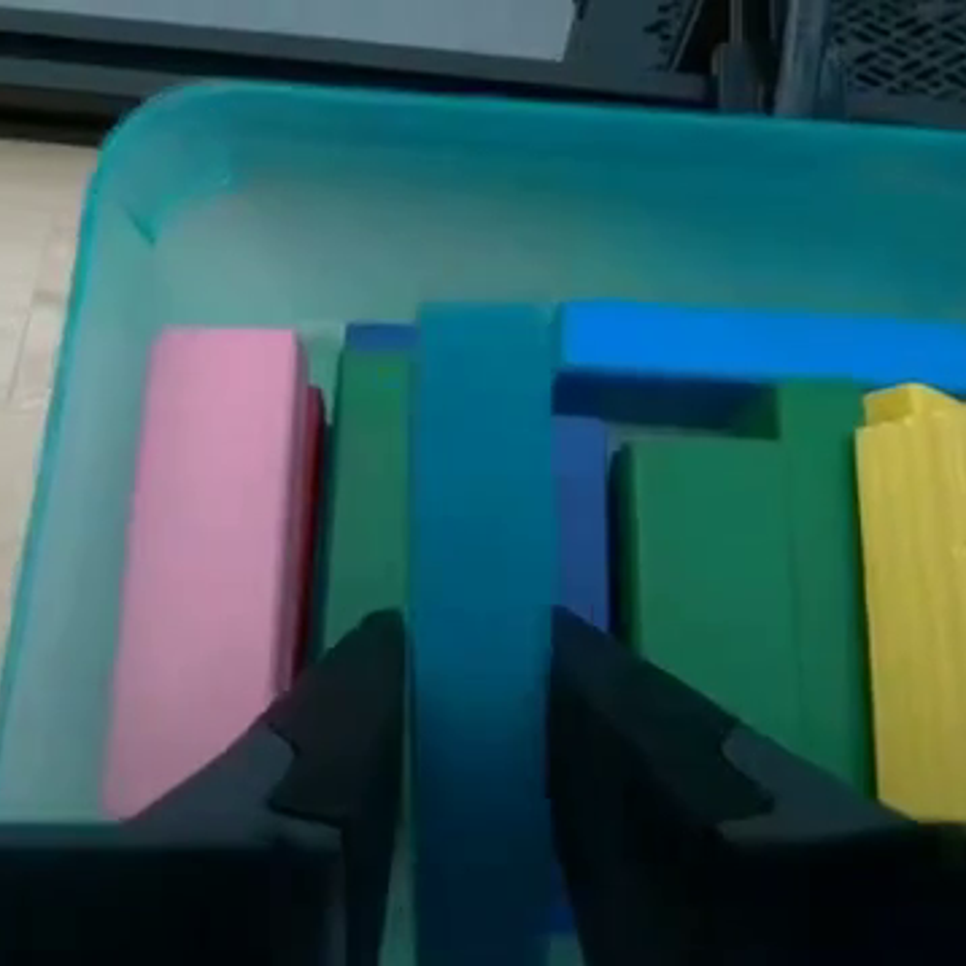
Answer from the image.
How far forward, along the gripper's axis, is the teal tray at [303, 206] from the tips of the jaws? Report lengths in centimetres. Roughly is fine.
5 centimetres
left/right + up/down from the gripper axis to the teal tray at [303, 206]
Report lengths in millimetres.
24 millimetres left / 49 millimetres up
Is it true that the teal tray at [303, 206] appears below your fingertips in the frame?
no
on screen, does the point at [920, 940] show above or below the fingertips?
below
